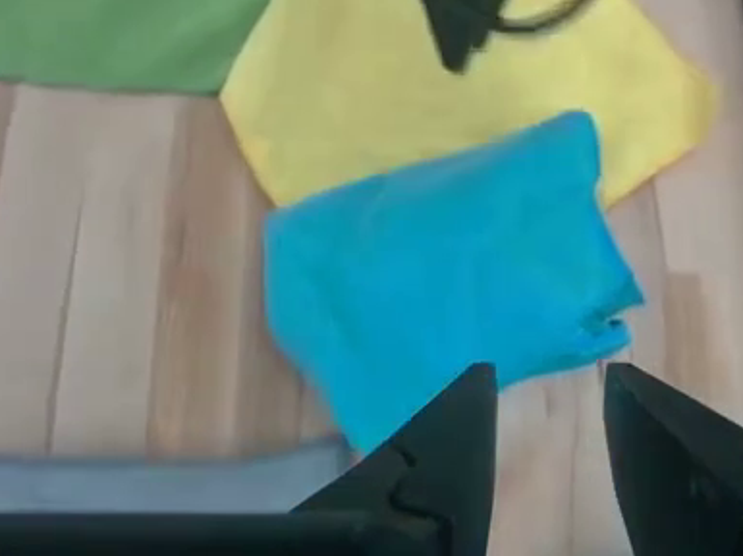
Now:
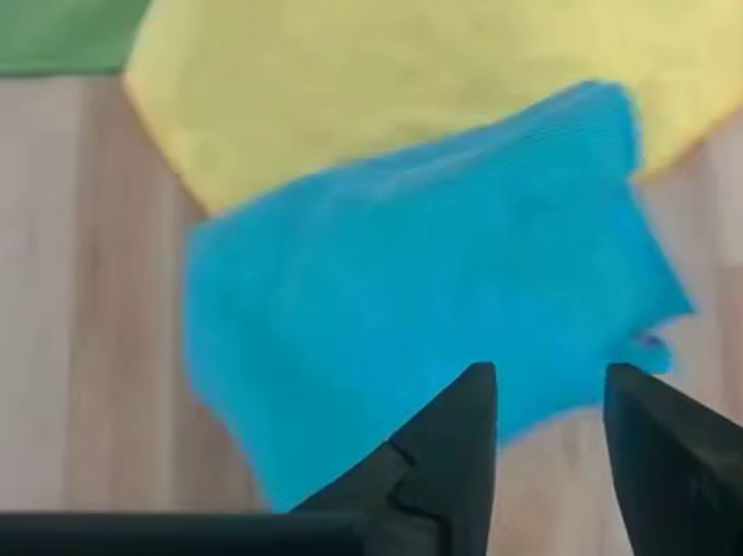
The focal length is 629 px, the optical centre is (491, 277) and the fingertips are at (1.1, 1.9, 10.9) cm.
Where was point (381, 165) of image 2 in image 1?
[408, 174]
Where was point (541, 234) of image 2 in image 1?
[533, 234]
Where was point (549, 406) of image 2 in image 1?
[531, 367]
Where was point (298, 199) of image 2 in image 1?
[345, 197]
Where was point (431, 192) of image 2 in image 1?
[452, 194]
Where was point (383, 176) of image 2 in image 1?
[410, 183]
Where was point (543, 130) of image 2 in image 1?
[532, 150]
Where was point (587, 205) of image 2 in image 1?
[567, 215]
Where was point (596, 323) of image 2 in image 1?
[573, 304]
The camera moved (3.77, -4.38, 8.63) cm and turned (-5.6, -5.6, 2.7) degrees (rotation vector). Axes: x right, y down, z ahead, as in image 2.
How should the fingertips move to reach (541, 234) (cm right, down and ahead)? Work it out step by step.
Same point in image 1: (533, 234)
Lens distortion: small
Without the rotation = (533, 234) rotated by (5.6, 5.6, -2.7) degrees = (593, 167)
Parallax in y = 167 − 234 = -67 px
Pixels from centre = 167 − 277 = -110 px
Depth = (focal length × move down − pixels from centre × move ahead) ÷ parallax = (629 × (-4.38) − (-110) × 8.63) ÷ (-67) = (-2755.02 − (-949.3)) ÷ (-67) = -1805.72 ÷ (-67) = 27.0 cm
Right of the camera = (x − centre x) × depth ÷ focal length = (541 − 491) × 27.0 ÷ 629 = 2.1 cm
Down from the camera = (y − centre y) × depth ÷ focal length = (234 − 277) × 27.0 ÷ 629 = -1.8 cm
Offset = (right, down, depth) − fingertips = (2.1, -1.8, 27.0) − (1.1, 1.9, 10.9) = (1.0, -3.7, 16.1) cm
Between the fingers? no
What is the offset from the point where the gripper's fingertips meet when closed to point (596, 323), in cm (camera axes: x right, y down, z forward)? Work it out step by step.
Same point in image 1: (573, 304)
Lens distortion: small
Without the rotation = (573, 304) rotated by (5.6, 5.6, -2.7) degrees = (636, 237)
Parallax in y = 237 − 323 = -86 px
Pixels from centre = 237 − 277 = -40 px
Depth = (focal length × move down − pixels from centre × move ahead) ÷ parallax = (629 × (-4.38) − (-40) × 8.63) ÷ (-86) = (-2755.02 − (-345.2)) ÷ (-86) = -2409.82 ÷ (-86) = 28.0 cm
Right of the camera = (x − centre x) × depth ÷ focal length = (596 − 491) × 28.0 ÷ 629 = 4.7 cm
Down from the camera = (y − centre y) × depth ÷ focal length = (323 − 277) × 28.0 ÷ 629 = 2.0 cm
Offset = (right, down, depth) − fingertips = (4.7, 2.0, 28.0) − (1.1, 1.9, 10.9) = (3.6, 0.1, 17.1) cm
Between the fingers? no
